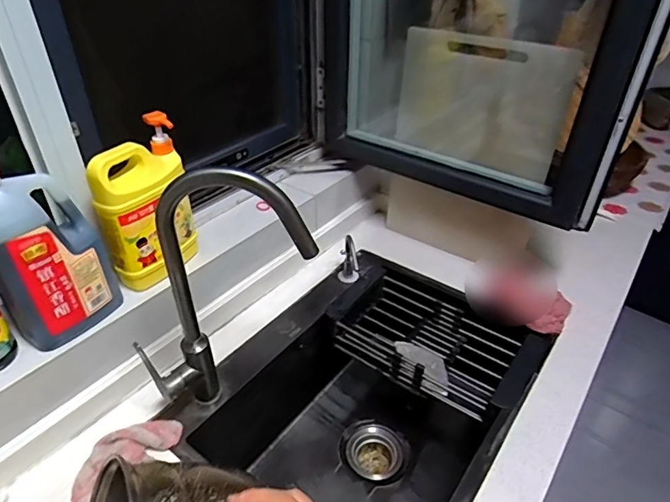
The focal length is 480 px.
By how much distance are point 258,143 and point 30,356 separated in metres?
0.688

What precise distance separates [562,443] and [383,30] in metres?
0.816

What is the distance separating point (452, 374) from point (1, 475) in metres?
0.722

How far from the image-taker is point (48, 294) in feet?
2.025

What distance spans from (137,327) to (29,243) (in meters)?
0.215

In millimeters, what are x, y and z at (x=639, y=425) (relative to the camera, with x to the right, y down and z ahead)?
(900, 516, 1434)

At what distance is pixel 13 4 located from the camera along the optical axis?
56.5 cm

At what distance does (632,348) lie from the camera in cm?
159.1

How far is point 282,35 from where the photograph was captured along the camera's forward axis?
105.9cm

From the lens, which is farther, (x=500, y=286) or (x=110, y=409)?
(x=500, y=286)

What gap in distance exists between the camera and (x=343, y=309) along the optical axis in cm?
93.9

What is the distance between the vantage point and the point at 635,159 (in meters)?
1.060

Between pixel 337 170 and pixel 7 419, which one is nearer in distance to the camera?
pixel 7 419

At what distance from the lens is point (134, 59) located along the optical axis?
107.4 centimetres

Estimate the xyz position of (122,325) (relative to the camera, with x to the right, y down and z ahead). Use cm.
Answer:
(-32.5, 11.3, 72.4)

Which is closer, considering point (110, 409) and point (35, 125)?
point (35, 125)

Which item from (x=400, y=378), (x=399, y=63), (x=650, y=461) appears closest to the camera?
(x=400, y=378)

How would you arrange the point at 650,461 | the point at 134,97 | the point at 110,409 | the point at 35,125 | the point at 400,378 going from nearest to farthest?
the point at 35,125 → the point at 110,409 → the point at 400,378 → the point at 134,97 → the point at 650,461

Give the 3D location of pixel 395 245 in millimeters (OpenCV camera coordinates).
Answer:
(134, -13, 1057)

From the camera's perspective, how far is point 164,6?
1.037 metres

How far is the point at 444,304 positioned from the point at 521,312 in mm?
143

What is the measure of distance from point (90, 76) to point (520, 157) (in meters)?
0.961

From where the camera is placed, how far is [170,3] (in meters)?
1.036
